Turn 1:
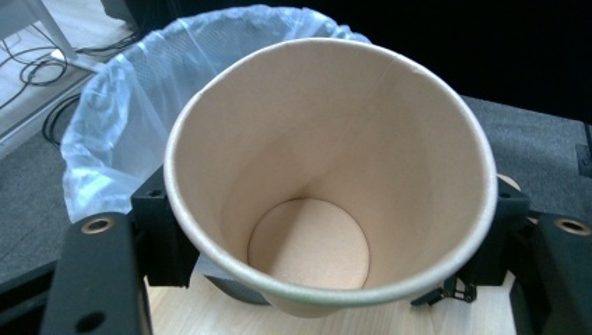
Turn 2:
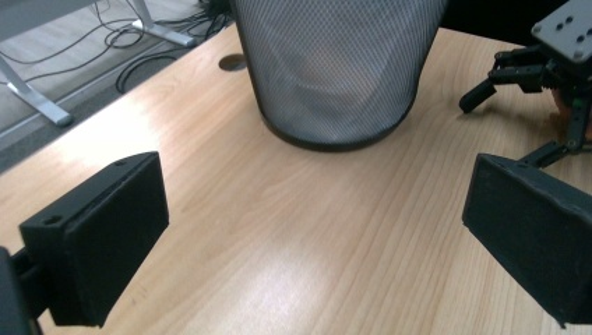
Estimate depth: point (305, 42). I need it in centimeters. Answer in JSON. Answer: {"result_cm": 25.1}
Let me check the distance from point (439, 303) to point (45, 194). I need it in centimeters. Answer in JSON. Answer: {"result_cm": 39.9}
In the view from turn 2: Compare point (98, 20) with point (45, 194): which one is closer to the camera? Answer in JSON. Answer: {"result": "point (45, 194)"}
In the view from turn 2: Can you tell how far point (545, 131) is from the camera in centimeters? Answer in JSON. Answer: {"result_cm": 34.2}
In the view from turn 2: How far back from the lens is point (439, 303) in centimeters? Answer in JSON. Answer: {"result_cm": 23.6}
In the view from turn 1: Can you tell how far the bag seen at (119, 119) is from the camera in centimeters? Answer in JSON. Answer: {"result_cm": 23.9}
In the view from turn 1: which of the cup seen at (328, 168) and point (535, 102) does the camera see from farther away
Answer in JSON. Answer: {"result": "point (535, 102)"}
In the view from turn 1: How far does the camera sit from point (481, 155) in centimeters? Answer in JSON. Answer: {"result_cm": 7.5}
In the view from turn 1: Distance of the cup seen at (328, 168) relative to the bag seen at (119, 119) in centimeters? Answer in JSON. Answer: {"result_cm": 18.7}
